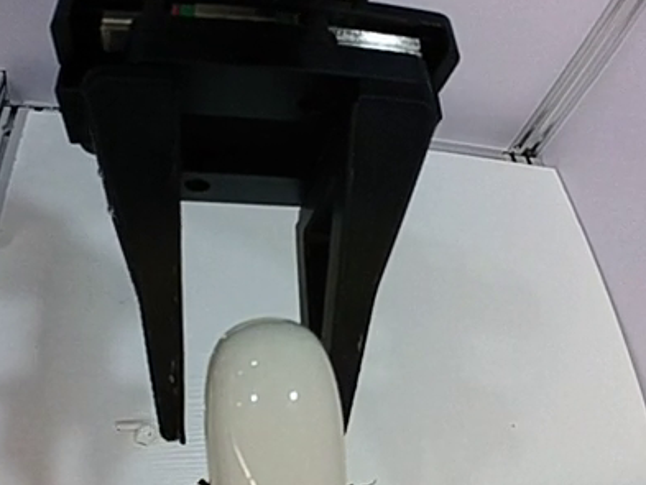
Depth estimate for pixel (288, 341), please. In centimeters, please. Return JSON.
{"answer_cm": 9.4}

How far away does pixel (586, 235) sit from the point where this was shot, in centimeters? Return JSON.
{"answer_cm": 70.2}

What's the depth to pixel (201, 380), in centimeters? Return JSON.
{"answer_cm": 44.8}

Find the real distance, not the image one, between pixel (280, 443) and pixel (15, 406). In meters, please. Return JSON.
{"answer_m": 0.393}

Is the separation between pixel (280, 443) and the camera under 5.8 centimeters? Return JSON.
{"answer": false}

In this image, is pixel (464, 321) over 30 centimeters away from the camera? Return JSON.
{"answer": true}

